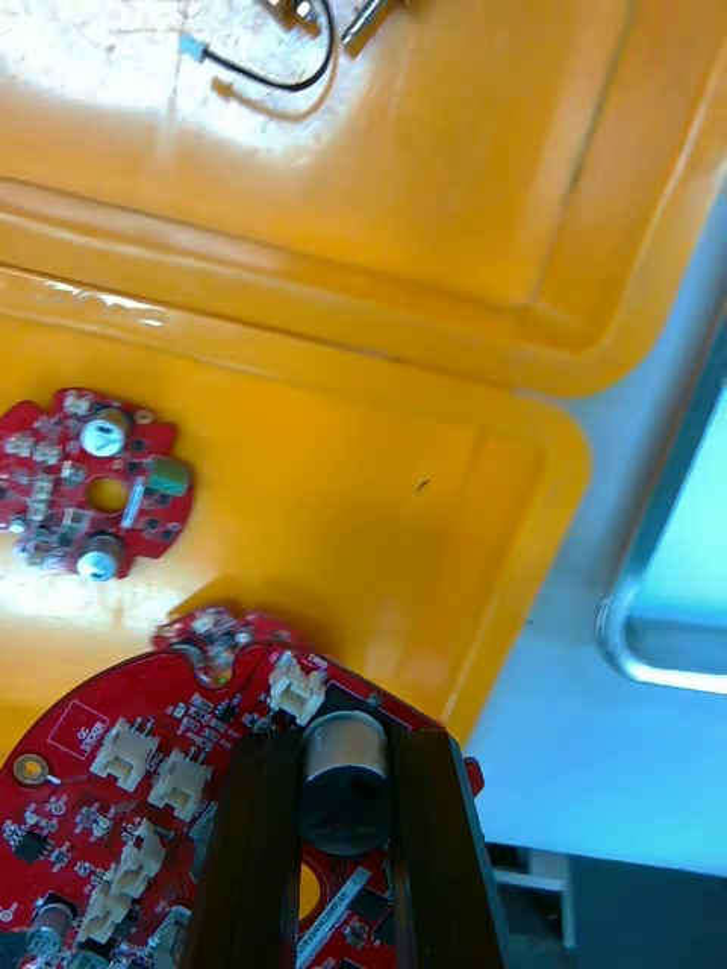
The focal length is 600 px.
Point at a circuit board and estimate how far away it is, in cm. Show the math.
Location: (49, 473)
Endpoints: (96, 392), (96, 580)
Span in pixels = 580 - 392 = 188 px
True span ~ 8.4 cm
Distance from the camera = focal length * true span / span in pixels = 600 * 8.4 / 188 = 26.8 cm
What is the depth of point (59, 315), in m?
0.18
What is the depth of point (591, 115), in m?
0.22
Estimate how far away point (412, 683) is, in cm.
30.2
